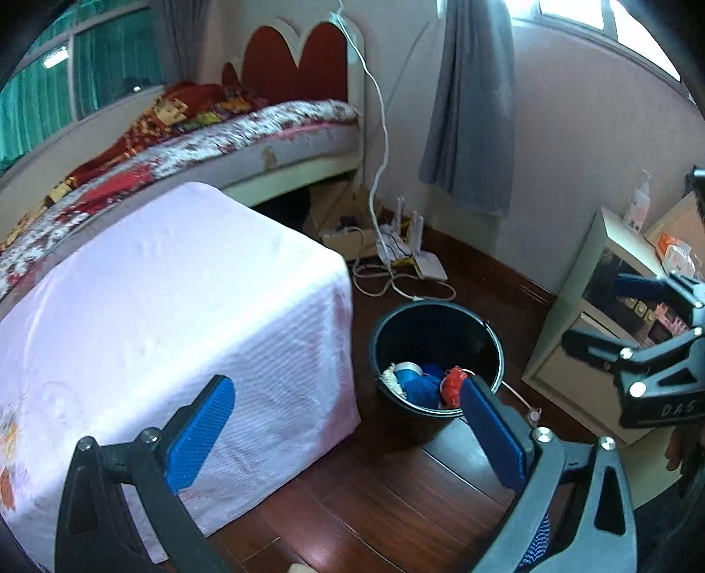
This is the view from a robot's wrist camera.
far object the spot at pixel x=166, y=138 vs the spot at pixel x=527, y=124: The spot at pixel x=166, y=138.
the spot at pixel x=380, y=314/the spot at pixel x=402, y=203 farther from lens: The spot at pixel x=402, y=203.
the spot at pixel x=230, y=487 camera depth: 315 millimeters.
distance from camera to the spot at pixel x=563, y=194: 580 millimeters.
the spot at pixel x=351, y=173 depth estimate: 1085 millimeters.
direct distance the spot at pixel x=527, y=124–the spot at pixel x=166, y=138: 1611 millimeters.
